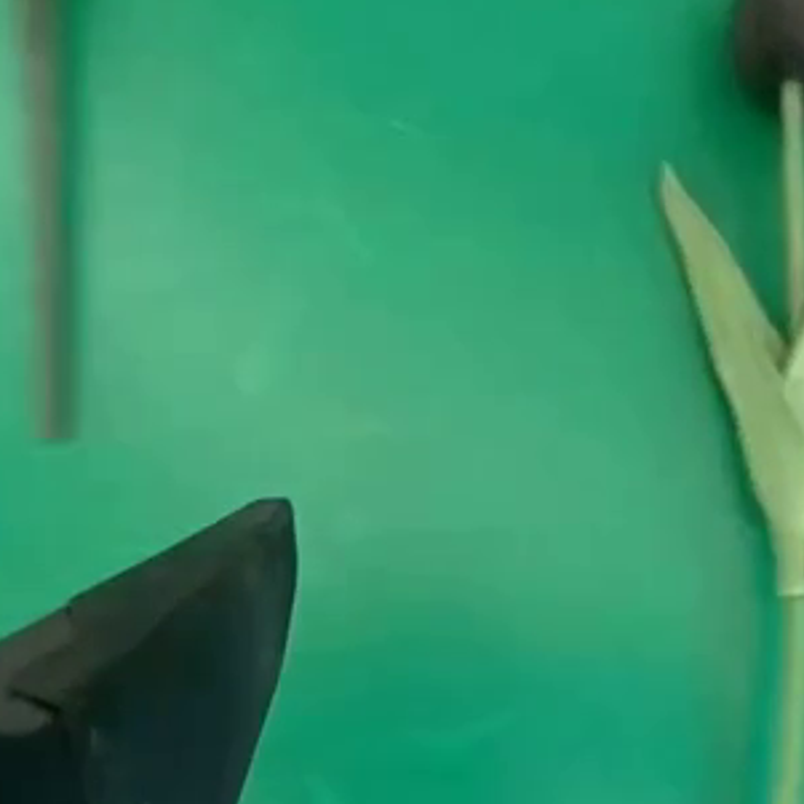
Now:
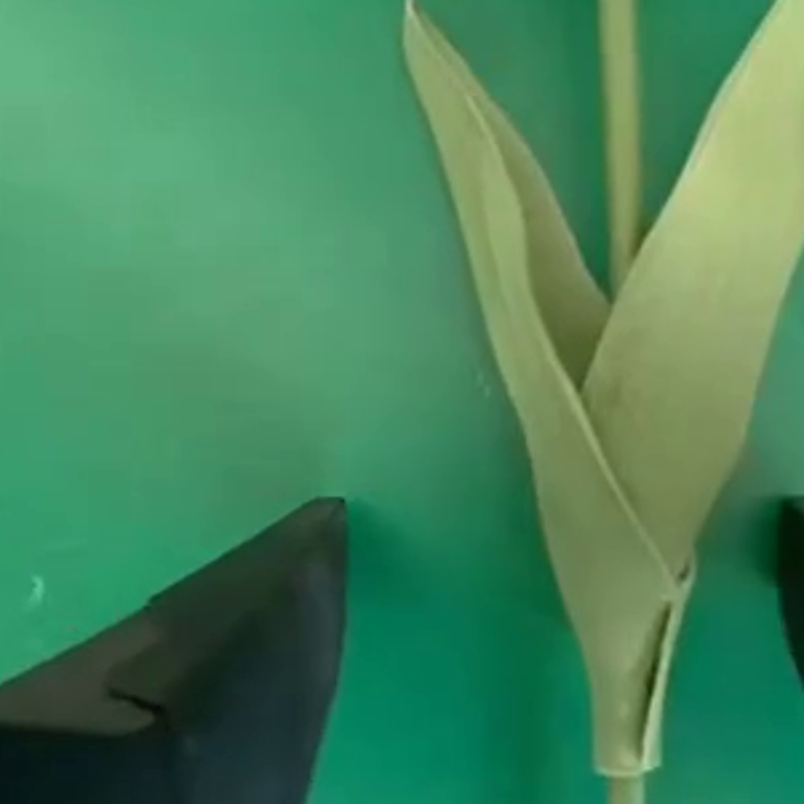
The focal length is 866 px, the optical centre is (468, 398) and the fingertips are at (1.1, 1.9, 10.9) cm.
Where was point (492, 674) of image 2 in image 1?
[708, 558]
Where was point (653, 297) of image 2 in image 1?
out of view
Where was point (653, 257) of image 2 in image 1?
out of view
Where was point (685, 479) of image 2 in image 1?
out of view
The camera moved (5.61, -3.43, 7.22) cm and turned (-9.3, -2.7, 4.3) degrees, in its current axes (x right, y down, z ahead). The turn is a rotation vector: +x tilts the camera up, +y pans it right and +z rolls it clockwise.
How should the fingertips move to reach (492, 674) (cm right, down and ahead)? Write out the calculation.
In image 1: (708, 558)
Lens distortion: small
Without the rotation = (708, 558) rotated by (9.3, 2.7, -4.3) degrees = (755, 397)
Disparity in y = 397 - 674 = -277 px
Pixels from centre = 397 - 398 = -1 px
Depth = (focal length * move down - pixels from centre * move ahead) / disparity = (866 * (-3.43) - (-1) * 7.22) / (-277) = (-2970.38 - (-7.22)) / (-277) = -2963.16 / (-277) = 10.7 cm
Right of the camera = (x - centre x) * depth / focal length = (492 - 468) * 10.7 / 866 = 0.3 cm
Down from the camera = (y - centre y) * depth / focal length = (674 - 398) * 10.7 / 866 = 3.4 cm
Offset = (right, down, depth) - fingertips = (0.3, 3.4, 10.7) - (1.1, 1.9, 10.9) = (-0.8, 1.5, -0.2) cm
Is that point where the fingertips would close? maybe
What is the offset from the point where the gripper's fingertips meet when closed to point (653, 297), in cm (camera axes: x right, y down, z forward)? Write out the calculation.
In image 1: out of view, so can't triangulate
Depth by eye: about 10.2 cm
Right of the camera = (x - centre x) * depth / focal length = (653 - 468) * 10.2 / 866 = 2.2 cm
Down from the camera = (y - centre y) * depth / focal length = (297 - 398) * 10.2 / 866 = -1.2 cm
Offset = (right, down, depth) - fingertips = (2.2, -1.2, 10.2) - (1.1, 1.9, 10.9) = (1.1, -3.1, -0.7) cm
Is that point where the fingertips would close? no
